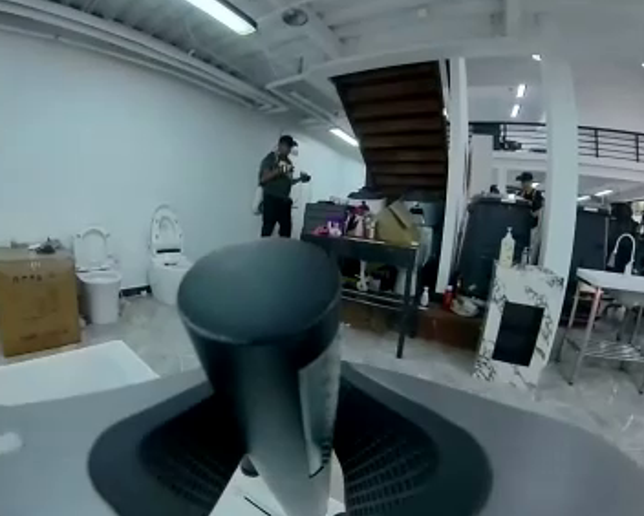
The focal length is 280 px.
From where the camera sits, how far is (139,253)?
8.775 feet

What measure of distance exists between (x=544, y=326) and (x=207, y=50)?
409.4 centimetres

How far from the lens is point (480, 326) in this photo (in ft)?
7.311

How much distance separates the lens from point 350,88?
316.9 centimetres

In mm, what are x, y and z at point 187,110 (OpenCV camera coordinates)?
(-1604, -1769, 2820)

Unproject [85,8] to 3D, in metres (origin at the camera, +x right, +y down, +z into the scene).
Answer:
(-2.202, -2.342, 1.439)

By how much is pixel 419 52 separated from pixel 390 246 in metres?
1.902

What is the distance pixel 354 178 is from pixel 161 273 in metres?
5.256

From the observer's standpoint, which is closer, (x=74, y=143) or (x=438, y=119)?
(x=74, y=143)

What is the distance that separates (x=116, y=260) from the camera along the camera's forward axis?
237.6 centimetres

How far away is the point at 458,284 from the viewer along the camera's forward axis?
253.3 centimetres

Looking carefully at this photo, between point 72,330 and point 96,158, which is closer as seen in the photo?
point 72,330

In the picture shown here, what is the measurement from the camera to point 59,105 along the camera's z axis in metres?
1.621

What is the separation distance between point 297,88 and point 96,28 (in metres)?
2.504

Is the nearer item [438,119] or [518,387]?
[518,387]

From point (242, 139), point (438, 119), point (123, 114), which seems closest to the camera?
point (123, 114)

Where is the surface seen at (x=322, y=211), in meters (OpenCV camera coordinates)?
(0.013, -0.507, 2.980)

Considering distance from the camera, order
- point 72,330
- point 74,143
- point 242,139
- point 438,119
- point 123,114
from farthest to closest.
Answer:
point 242,139, point 438,119, point 123,114, point 74,143, point 72,330

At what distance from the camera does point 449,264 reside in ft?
8.373

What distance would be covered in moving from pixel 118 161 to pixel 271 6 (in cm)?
213.1

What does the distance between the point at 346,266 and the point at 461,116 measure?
2014 mm

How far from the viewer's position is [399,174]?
13.909ft

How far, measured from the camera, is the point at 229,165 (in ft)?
11.716
